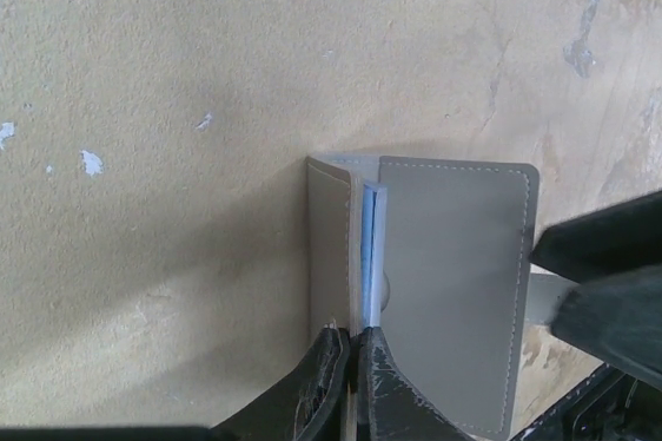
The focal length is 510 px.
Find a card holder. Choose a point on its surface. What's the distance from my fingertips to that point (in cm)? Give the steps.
Where the fingertips would meet: at (355, 339), depth ≈ 14.8 cm
Card holder: at (463, 204), depth ≈ 17.8 cm
Ahead = object depth - fingertip depth = 17.8 - 14.8 = 3.0 cm
Right of the fingertips ≈ 3.6 cm
Down from the fingertips ≈ -4.2 cm
Distance = √(ahead² + right² + down²) = √(3.0² + 3.6² + (-4.2)²) = 6.3 cm
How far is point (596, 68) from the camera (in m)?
0.316
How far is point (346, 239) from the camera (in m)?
0.145
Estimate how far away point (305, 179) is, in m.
0.196
